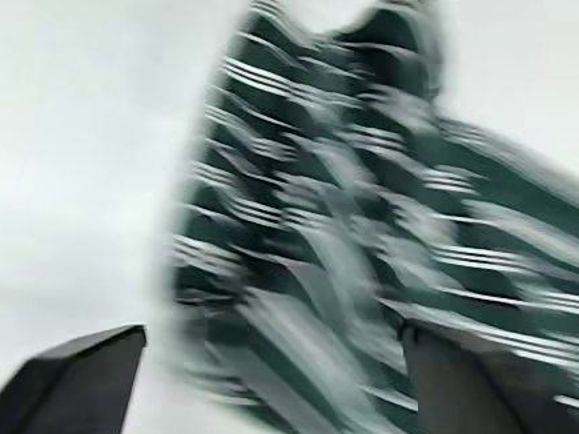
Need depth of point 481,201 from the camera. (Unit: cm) 20.0
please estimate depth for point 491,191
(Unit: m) 0.213
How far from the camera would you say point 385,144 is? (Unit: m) 0.203
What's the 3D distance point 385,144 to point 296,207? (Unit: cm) 5.9
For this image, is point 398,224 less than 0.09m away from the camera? nope
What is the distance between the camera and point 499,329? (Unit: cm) 17.4
